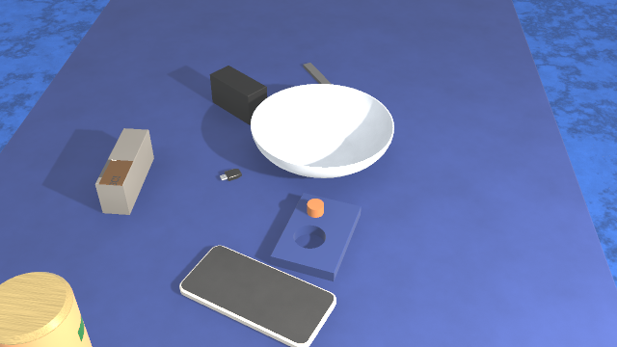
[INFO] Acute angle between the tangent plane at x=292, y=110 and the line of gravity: 49°
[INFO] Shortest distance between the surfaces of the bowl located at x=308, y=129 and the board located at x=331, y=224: 0.7 inches
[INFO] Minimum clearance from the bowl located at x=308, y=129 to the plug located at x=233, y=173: 1.4 inches
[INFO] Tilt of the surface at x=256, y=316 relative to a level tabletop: 0°
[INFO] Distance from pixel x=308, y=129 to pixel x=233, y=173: 4.9 inches
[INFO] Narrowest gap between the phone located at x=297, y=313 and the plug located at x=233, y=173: 4.2 inches
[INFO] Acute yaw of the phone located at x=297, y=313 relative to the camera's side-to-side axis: 29°
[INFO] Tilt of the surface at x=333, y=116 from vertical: 57°
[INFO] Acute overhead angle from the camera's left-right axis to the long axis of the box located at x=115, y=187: 85°
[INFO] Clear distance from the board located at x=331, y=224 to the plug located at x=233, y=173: 3.3 inches
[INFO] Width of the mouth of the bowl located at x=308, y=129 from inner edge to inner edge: 6.7 inches
